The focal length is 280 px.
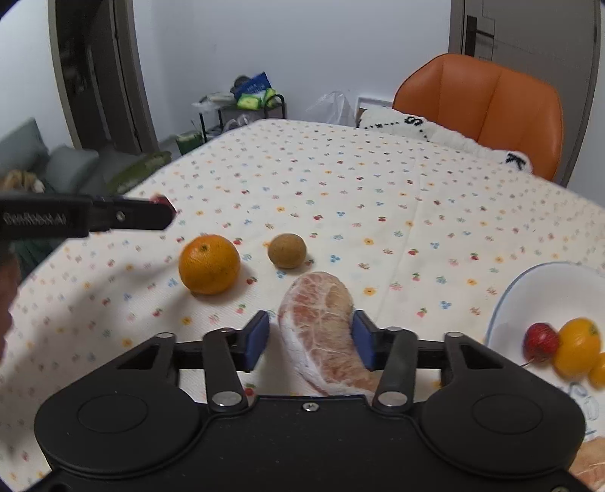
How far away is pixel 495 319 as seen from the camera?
0.398ft

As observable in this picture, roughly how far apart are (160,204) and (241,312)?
0.290ft

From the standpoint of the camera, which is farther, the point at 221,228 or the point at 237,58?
the point at 237,58

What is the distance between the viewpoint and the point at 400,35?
1.161 m

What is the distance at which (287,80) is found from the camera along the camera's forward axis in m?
1.625

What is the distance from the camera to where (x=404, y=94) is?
2.174 feet

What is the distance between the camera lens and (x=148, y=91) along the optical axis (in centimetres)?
200.9

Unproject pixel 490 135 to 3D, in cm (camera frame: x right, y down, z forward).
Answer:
(46.0, -29.5, 57.6)

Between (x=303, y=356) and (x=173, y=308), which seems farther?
(x=173, y=308)

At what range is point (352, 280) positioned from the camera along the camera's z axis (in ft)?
0.649

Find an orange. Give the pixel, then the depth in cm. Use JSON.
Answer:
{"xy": [209, 264], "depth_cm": 17.2}

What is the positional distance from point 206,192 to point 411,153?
27.5 centimetres

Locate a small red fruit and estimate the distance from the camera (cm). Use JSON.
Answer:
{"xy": [541, 341], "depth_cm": 11.9}

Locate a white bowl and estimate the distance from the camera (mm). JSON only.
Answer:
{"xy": [529, 288], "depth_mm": 140}

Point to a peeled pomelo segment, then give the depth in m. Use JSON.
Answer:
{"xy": [321, 329], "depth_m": 0.119}

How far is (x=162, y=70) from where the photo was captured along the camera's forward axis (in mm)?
1924

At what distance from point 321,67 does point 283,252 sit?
5.611 ft

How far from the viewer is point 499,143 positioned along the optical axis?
0.553m

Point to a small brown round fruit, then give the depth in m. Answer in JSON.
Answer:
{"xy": [286, 251], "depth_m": 0.196}

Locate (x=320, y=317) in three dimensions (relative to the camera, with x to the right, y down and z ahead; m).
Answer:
(0.004, 0.030, 0.124)

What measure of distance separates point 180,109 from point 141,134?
50.7 cm
